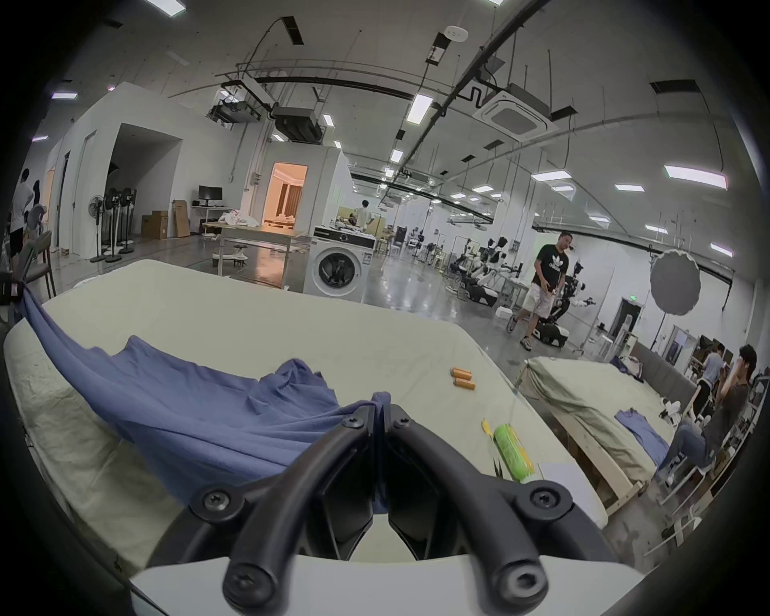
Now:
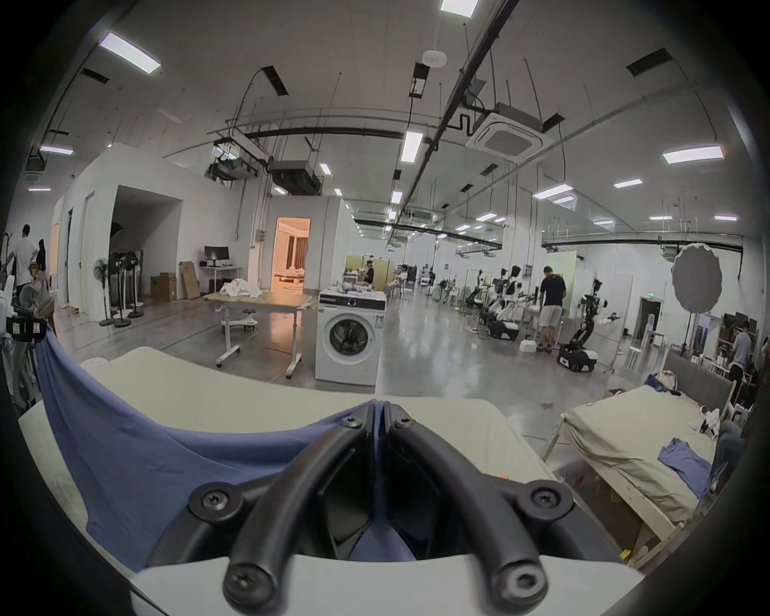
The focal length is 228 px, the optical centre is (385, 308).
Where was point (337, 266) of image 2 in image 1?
[328, 216]
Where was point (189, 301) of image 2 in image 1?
[178, 239]
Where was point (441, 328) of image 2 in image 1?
[424, 287]
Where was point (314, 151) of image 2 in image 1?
[320, 102]
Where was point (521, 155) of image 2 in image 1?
[525, 135]
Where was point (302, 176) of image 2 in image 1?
[305, 124]
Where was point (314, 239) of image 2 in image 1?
[308, 188]
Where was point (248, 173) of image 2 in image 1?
[251, 116]
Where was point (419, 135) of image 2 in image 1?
[428, 99]
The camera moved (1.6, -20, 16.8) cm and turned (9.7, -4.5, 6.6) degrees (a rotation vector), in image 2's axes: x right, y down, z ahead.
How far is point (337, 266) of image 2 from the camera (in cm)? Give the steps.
Same point in image 1: (328, 216)
Lens distortion: small
With the camera's turn undone = (328, 216) rotated by (-9.7, 4.5, -6.6) degrees = (342, 265)
Shift in x = 342 − 337 = 5 px, too small to triangulate
Depth by eye ≈ 705.4 cm
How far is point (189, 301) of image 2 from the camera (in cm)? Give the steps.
Same point in image 1: (178, 239)
Lens distortion: too large to triangulate
Depth by eye ≈ 390.8 cm
